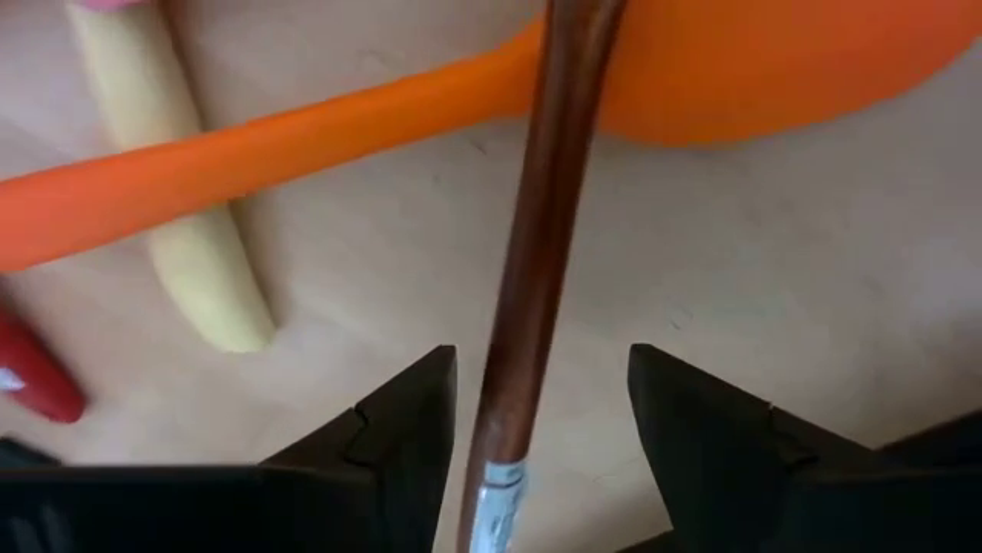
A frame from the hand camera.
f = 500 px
Question: If columns are counted from the image's left edge, is the pale yellow handle's column number minus the slim brown spoon near [540, 231]'s positive or negative?
Answer: Negative

Question: Asked to hand over the left-hand one of the two as seen in the picture, which would you give, the pale yellow handle or the slim brown spoon near [540, 231]?
Answer: The pale yellow handle

